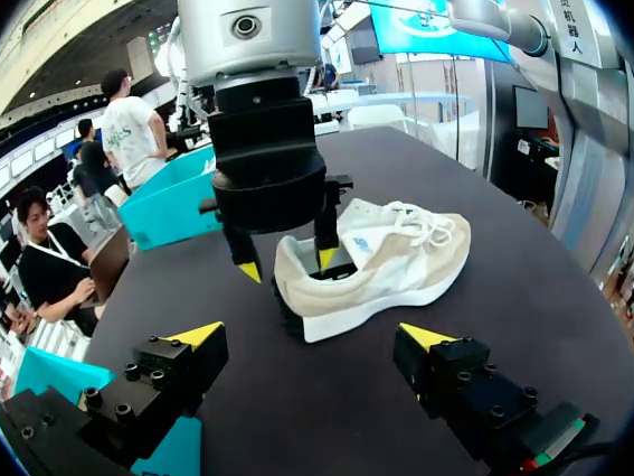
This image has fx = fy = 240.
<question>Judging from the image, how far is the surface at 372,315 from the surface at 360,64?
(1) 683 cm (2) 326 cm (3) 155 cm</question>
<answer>1</answer>
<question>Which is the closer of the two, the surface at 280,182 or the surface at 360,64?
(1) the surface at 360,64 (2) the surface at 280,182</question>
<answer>2</answer>
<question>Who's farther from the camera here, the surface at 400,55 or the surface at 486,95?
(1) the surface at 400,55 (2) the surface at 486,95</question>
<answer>1</answer>
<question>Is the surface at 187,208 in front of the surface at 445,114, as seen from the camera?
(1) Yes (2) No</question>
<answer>1</answer>
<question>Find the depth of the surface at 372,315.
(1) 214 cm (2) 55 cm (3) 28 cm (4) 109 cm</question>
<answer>3</answer>
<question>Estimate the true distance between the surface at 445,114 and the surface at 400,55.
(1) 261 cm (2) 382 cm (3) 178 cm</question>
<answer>1</answer>
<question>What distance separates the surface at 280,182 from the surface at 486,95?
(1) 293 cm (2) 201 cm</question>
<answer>2</answer>
